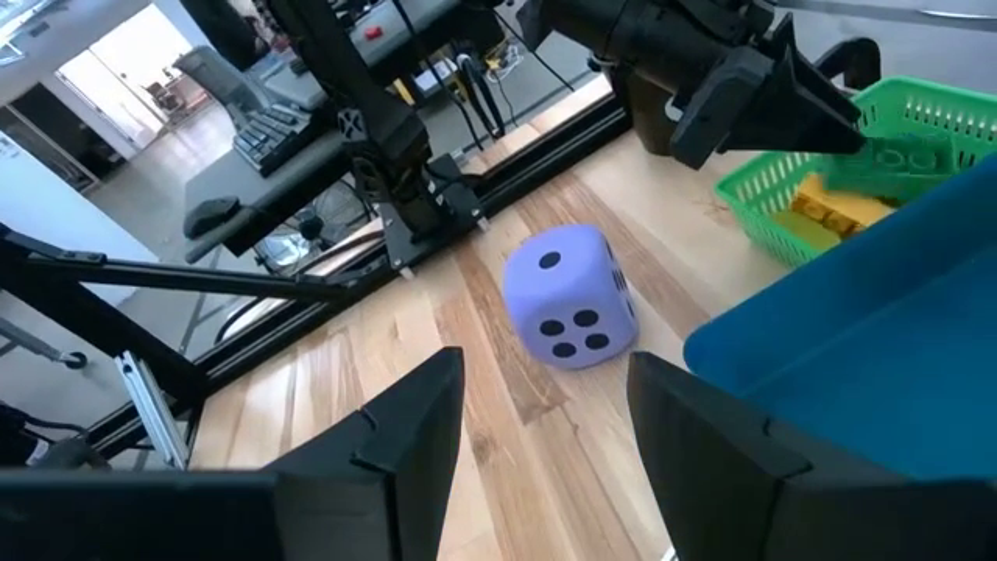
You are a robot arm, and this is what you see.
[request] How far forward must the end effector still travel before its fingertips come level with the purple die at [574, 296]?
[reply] approximately 21.7 centimetres
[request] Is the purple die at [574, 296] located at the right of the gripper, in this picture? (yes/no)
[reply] yes
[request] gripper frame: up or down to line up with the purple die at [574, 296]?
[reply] down
